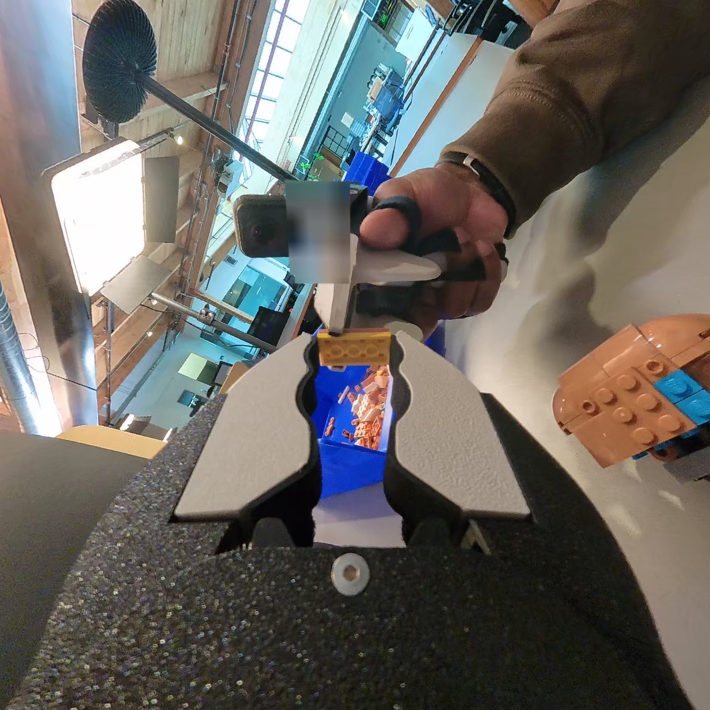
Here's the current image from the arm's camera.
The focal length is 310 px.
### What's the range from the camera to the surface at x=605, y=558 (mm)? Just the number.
55

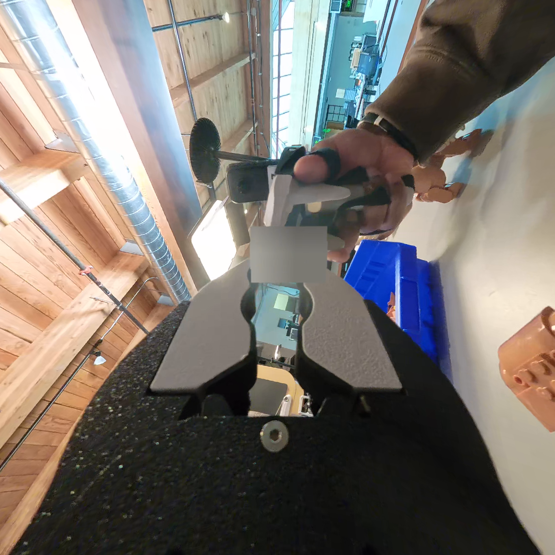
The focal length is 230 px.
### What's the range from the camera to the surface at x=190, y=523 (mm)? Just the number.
39

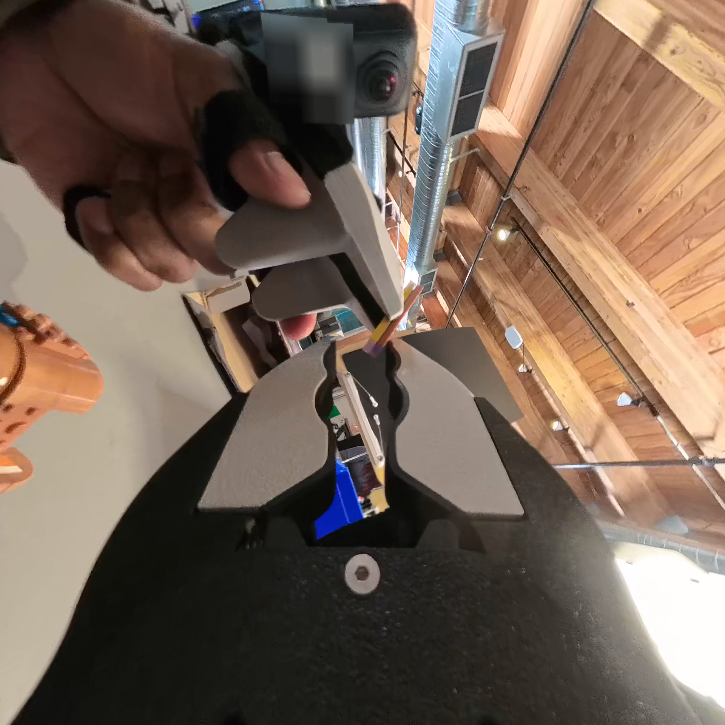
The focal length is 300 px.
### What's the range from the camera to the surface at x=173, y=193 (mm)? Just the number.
124

